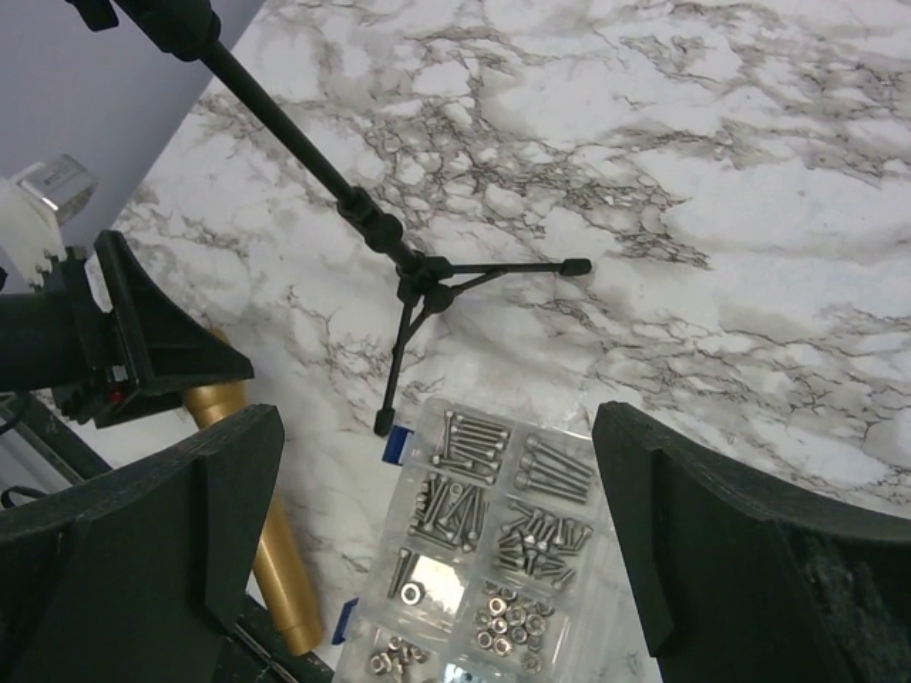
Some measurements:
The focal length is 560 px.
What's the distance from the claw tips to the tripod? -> 0.154 m.
